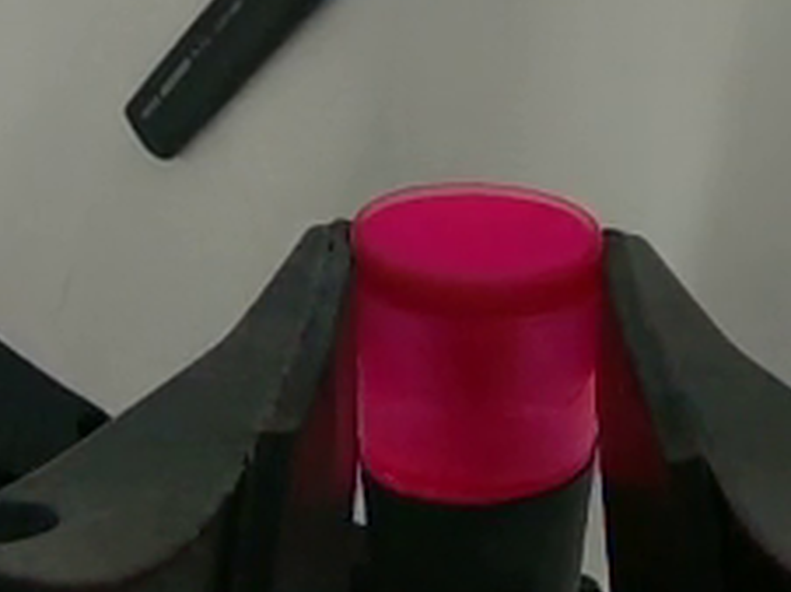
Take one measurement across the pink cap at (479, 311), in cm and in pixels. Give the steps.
Actual size ≈ 3.4 cm
Edges: (479, 187), (479, 502)
Size in pixels = 502 - 187 = 315 px
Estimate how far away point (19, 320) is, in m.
0.43
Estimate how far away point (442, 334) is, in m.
0.14
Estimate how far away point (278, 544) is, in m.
0.08
